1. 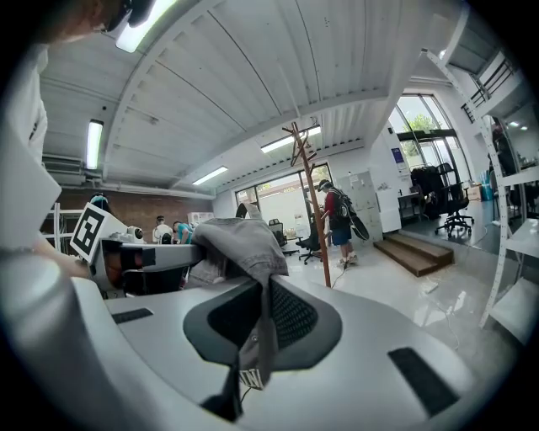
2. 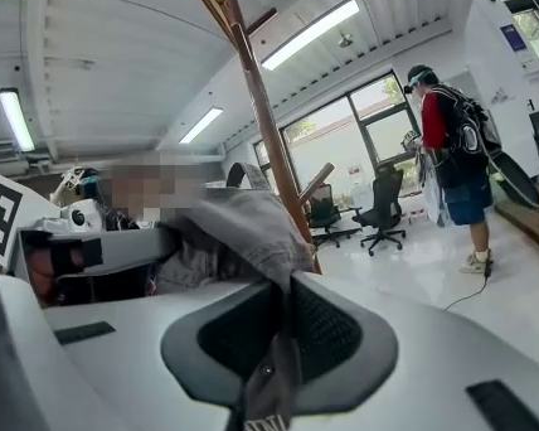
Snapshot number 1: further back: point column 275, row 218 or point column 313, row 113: point column 275, row 218
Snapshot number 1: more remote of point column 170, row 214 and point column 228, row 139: point column 170, row 214
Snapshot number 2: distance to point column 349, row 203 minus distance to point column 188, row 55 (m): 1.89
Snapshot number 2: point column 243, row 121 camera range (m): 3.80
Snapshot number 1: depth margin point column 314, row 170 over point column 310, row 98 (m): 2.33
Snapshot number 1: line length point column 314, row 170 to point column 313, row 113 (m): 2.33
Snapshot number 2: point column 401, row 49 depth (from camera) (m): 1.80
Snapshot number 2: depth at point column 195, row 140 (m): 4.04
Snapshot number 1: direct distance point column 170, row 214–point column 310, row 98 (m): 4.59
